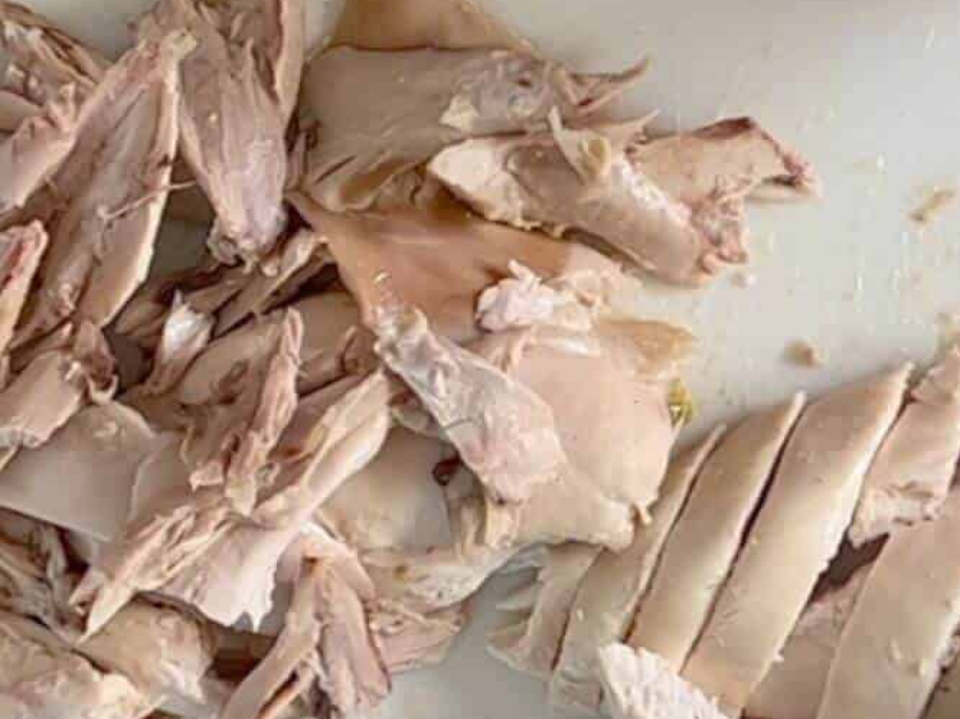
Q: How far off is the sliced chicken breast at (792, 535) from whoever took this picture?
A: ~56.0 centimetres
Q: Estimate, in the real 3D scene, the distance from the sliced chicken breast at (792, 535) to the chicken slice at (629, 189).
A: ~6.4 centimetres
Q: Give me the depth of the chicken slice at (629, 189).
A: ~55.9 centimetres
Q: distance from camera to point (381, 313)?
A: ~55.2 centimetres
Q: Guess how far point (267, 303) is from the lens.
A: ~56.4 centimetres
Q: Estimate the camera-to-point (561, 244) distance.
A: ~57.0 centimetres
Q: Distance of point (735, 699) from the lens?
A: ~56.5 centimetres
